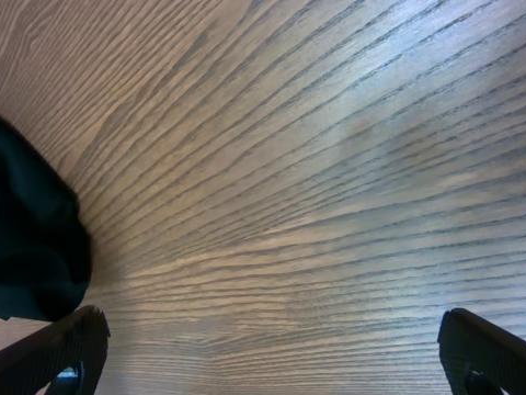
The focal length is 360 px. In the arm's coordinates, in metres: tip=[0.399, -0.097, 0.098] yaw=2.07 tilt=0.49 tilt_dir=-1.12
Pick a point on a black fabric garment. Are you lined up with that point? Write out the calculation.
Black fabric garment: pixel (7, 236)
Where the gripper would land: (372, 191)
Error right in the image ≈ -0.318 m
Error up in the image ≈ -0.094 m
Image right, in the arm's axes = (cos(yaw), sin(yaw)) = (cos(2.07), sin(2.07)) = (-0.479, 0.878)
Image up, in the arm's axes = (-sin(yaw), cos(yaw)) = (-0.878, -0.479)
Move = error right × image right + error up × image up = -0.318 × (-0.479, 0.878) + (-0.094) × (-0.878, -0.479) = (0.235, -0.234) m
Goal = tip + move = (0.399, -0.097) + (0.235, -0.234) = (0.634, -0.331) m
Length of the move = √(0.235² + (-0.234)²) = 0.332 m
Lined up (within 0.02 m)? 0.332 ≥ 0.02, so no
